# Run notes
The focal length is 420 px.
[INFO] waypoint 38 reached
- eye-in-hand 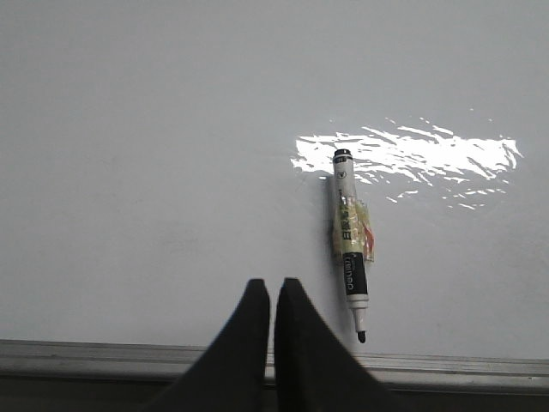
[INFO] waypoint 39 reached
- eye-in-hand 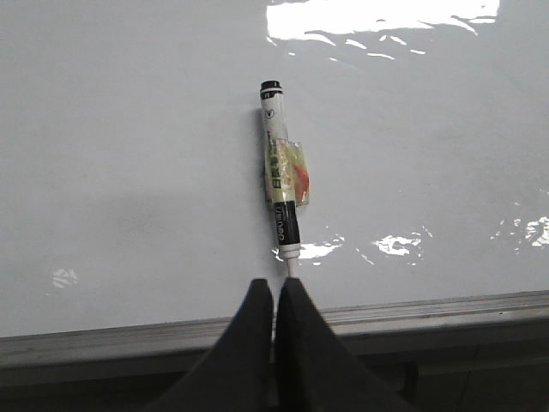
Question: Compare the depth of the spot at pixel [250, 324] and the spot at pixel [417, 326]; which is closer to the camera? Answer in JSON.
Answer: {"result": "spot at pixel [250, 324]"}

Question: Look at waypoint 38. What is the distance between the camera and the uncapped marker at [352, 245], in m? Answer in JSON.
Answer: {"result_m": 0.29}

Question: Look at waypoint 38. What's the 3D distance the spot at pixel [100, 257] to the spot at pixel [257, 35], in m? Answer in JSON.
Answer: {"result_m": 0.24}

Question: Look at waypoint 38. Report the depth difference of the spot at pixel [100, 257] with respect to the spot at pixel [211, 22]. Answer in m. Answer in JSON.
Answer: {"result_m": -0.09}

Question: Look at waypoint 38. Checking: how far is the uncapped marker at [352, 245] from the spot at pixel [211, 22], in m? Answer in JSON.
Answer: {"result_m": 0.25}

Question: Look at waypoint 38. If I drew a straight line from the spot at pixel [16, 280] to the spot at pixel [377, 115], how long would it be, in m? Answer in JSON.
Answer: {"result_m": 0.30}

